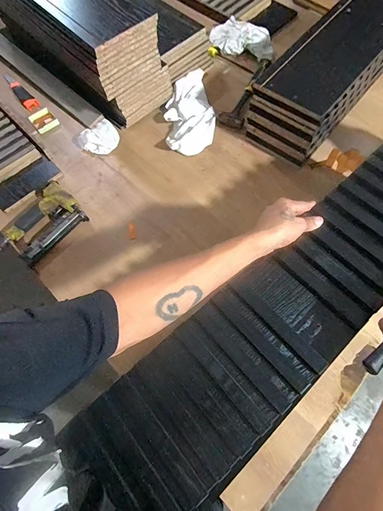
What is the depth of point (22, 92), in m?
0.910
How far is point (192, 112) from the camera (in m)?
0.835
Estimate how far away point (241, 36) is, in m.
0.920
